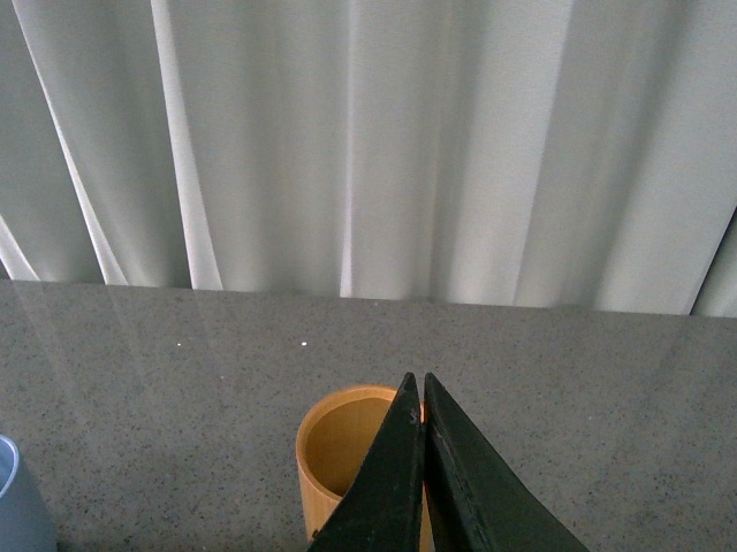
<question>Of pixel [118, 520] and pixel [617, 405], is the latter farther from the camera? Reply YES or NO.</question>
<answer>YES.</answer>
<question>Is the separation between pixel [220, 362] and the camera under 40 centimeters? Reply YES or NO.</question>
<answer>NO.</answer>
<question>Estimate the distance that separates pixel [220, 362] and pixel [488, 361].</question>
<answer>Approximately 29.7 centimeters.</answer>
